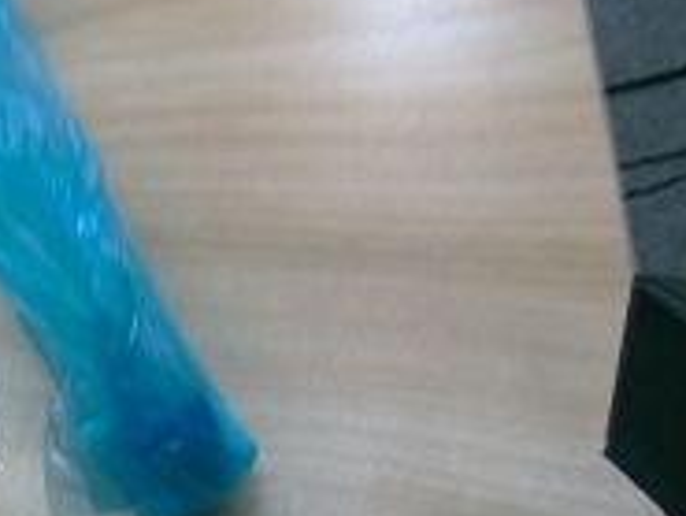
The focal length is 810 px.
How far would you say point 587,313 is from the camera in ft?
0.491

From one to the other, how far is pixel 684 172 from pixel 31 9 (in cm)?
113.5

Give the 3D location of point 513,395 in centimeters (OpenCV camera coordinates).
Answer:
(2.8, 2.3, 14.0)

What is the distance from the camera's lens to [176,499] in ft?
0.399

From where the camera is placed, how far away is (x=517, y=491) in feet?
0.426

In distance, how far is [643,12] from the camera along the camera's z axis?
1.377 m

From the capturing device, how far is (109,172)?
16.6cm

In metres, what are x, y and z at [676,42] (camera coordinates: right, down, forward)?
(0.510, -0.334, 1.334)

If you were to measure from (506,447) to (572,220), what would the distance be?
0.050m

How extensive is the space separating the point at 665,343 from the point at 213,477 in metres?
0.068

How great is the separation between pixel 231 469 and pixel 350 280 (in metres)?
0.044

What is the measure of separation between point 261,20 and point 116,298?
108mm

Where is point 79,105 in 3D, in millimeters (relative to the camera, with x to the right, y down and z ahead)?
(-60, -34, 176)

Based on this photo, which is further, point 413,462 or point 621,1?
point 621,1

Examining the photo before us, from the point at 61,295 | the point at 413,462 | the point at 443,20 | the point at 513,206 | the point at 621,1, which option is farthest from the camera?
the point at 621,1

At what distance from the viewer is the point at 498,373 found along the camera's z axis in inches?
5.59

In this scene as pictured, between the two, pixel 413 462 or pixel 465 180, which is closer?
pixel 413 462

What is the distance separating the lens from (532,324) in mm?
148

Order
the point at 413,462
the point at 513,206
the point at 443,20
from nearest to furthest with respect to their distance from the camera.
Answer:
the point at 413,462 → the point at 513,206 → the point at 443,20

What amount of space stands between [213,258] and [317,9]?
7.7 centimetres

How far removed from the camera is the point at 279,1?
0.199 m

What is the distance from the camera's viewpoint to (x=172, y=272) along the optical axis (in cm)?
15.2

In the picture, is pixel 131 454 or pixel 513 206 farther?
pixel 513 206
